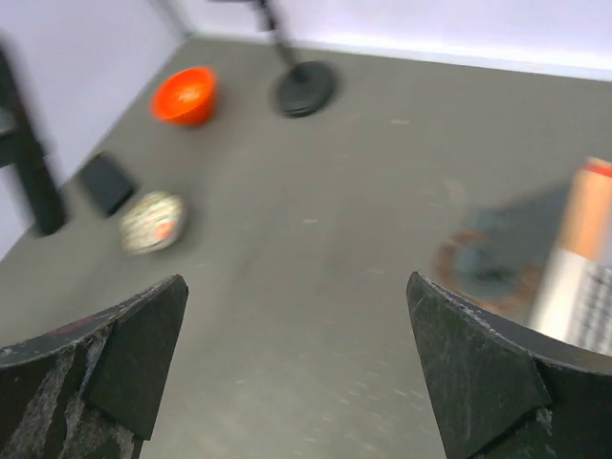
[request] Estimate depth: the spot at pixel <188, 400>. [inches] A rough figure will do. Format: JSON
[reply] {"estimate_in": 17}
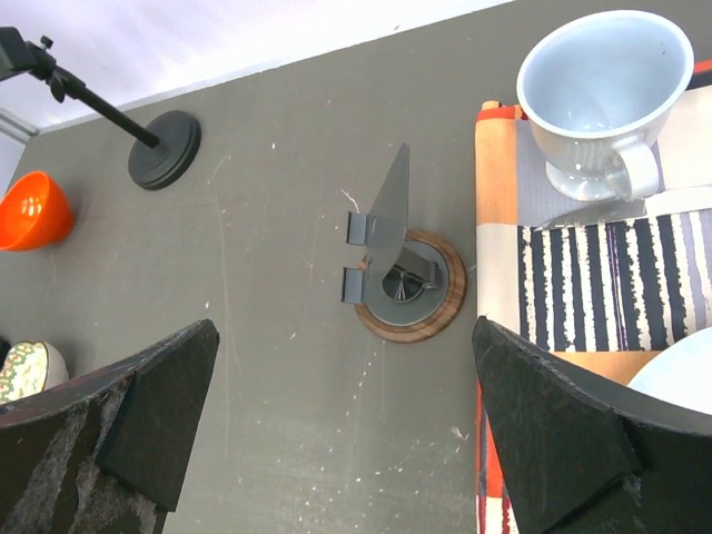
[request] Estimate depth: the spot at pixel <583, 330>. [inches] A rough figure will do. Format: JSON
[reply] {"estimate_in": 11}
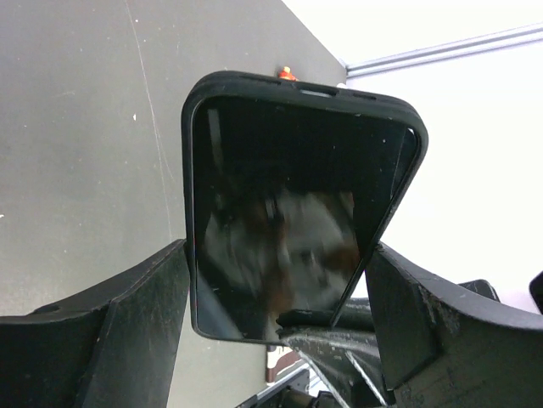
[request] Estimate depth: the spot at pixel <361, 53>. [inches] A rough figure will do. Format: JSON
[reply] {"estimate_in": 33}
